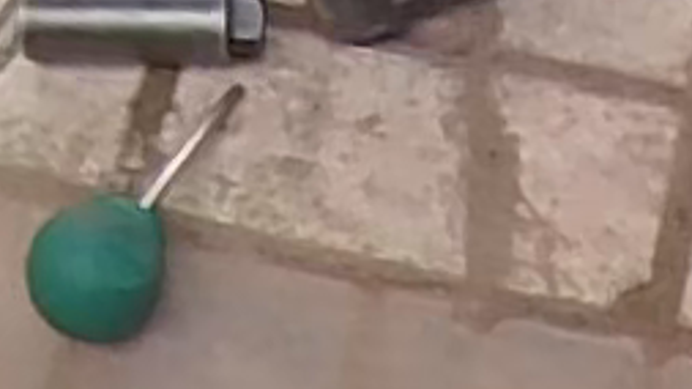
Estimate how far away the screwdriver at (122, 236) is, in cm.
58.3
